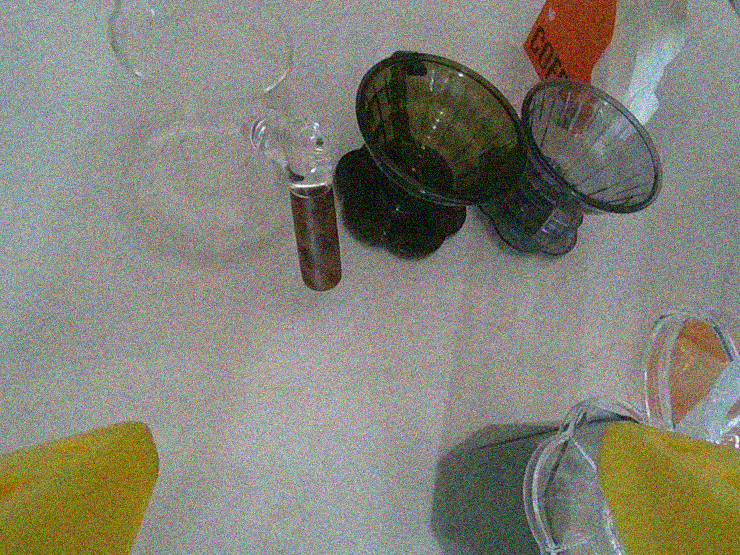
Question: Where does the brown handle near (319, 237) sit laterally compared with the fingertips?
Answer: left: 27 millimeters

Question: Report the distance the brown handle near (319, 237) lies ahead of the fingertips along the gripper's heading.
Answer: 140 millimeters

